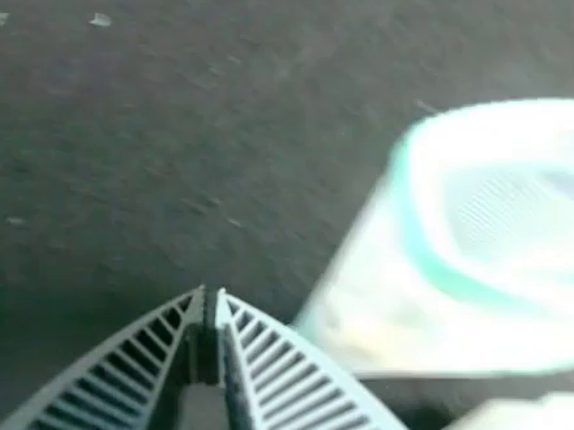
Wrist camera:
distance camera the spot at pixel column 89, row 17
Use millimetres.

It's about 323 millimetres away.

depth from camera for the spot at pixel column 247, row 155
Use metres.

It's 0.322 metres away.

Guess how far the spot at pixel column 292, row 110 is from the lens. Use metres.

Its depth is about 0.335 metres.

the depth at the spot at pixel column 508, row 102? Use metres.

0.364 metres, roughly.

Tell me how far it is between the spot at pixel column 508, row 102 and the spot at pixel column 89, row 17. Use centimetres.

Around 24.7 centimetres, point to point.

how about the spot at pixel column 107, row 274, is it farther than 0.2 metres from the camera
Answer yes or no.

yes

